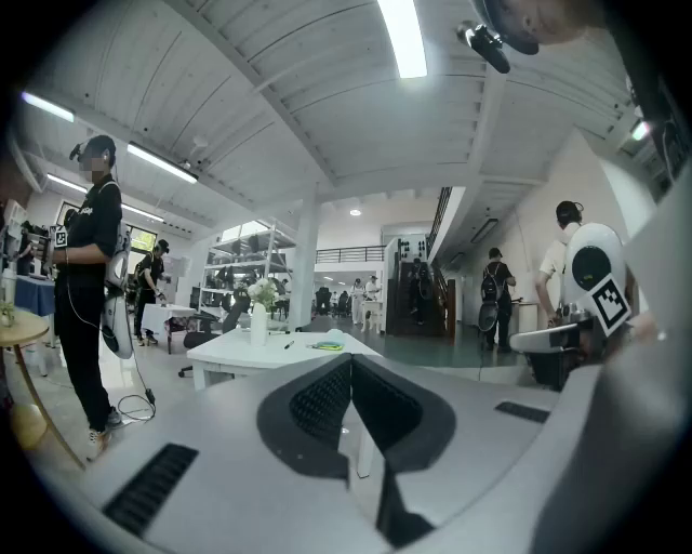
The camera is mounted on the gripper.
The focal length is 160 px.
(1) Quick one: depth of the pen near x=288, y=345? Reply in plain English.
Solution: It's 73 centimetres away.
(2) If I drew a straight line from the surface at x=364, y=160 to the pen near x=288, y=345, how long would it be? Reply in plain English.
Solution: About 235 centimetres apart.
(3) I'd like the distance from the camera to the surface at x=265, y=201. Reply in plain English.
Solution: 294 centimetres.
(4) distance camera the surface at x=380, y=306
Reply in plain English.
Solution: It's roughly 380 centimetres from the lens.
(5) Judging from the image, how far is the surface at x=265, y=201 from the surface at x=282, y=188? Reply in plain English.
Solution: Looks like 59 centimetres.
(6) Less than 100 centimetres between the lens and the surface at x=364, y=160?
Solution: Nope
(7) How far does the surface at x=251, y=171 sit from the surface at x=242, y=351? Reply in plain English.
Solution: 274 centimetres or so.
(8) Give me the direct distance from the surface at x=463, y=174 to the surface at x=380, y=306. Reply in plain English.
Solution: Looks like 305 centimetres.
